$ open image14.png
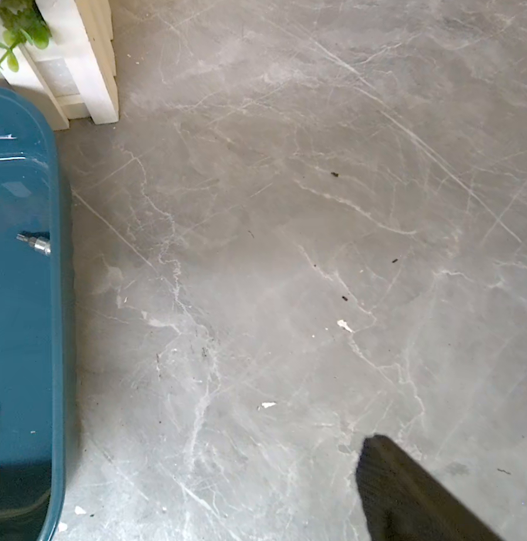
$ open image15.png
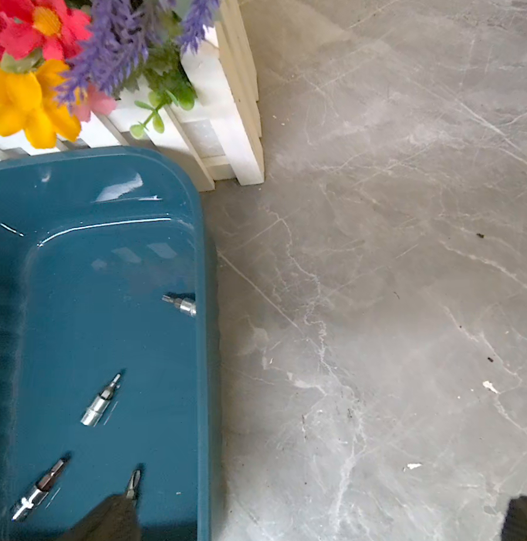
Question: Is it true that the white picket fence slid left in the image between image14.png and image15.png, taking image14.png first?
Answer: no

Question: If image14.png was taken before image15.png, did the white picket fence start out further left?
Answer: yes

